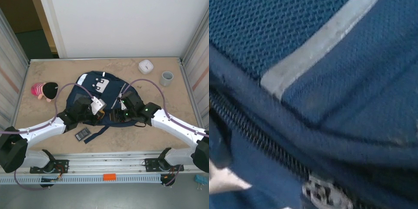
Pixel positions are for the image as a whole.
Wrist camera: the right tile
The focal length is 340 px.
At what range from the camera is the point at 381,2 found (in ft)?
0.276

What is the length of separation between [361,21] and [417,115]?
1.08 inches

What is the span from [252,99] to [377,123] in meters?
0.037

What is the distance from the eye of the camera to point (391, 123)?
2.92 inches

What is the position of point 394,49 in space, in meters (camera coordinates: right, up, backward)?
(0.018, 0.012, -0.079)

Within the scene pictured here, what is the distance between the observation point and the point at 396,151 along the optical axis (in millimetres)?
72

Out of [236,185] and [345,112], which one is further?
[236,185]

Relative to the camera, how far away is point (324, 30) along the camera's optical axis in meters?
0.089

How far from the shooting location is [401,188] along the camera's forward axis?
3.10 inches

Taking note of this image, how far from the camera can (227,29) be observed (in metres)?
0.102

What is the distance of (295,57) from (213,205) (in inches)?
8.20

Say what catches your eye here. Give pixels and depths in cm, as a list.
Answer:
- loose blue strap (218, 206): 25.8 cm

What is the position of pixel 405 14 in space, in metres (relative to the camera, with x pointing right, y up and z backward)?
(0.021, 0.020, -0.080)

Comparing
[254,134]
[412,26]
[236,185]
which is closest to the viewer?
[412,26]

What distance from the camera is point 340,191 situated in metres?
0.086

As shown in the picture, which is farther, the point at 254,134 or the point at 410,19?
the point at 254,134

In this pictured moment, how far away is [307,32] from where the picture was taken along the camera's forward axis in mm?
91
